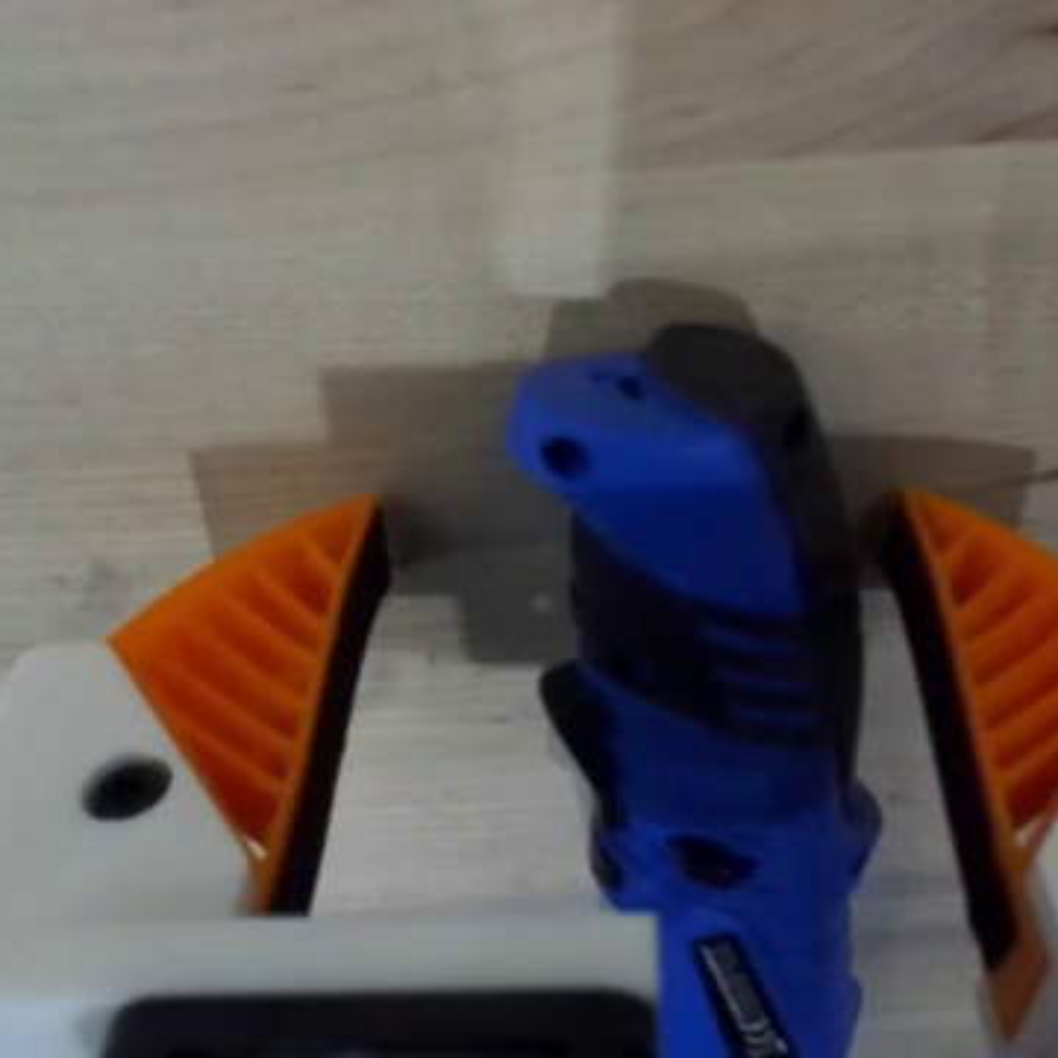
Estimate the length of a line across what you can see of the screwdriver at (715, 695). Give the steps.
Physical size ≈ 5.6 cm
Opposite edges: (551, 717), (863, 677)
Size in pixels = sqrt((863 - 551)^2 + (717 - 677)^2) = 315 px
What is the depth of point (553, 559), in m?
0.205
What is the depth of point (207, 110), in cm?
15.9
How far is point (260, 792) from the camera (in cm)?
12.9
